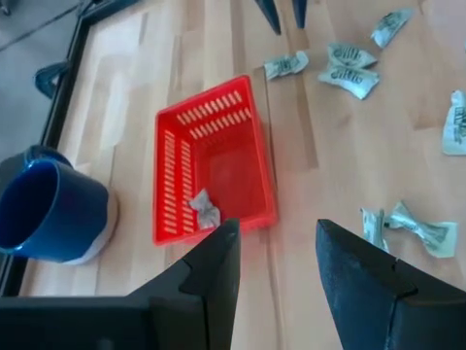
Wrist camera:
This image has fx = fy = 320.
Q: Width across the dark blue mug at [54, 222], please. In inches, please.
A: about 5.1 in
Q: depth of the shallow square red plastic bin at [210, 141]
In inches, please.
A: about 14.4 in
Q: how far is it the dark blue mug at [54, 222] to the shallow square red plastic bin at [210, 141]
In inches, please.
A: about 7.1 in
